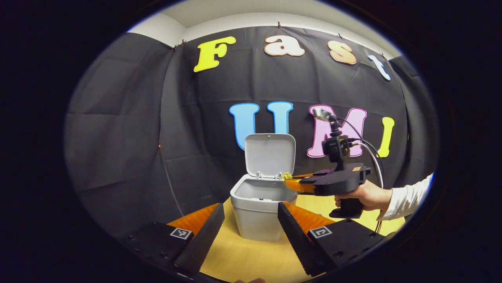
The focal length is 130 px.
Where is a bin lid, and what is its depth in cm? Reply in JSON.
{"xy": [271, 147], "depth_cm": 46.6}
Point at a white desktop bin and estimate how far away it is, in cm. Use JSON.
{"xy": [259, 191], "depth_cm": 53.1}
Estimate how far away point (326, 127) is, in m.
0.57
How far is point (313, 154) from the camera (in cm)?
62.0
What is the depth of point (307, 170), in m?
0.65
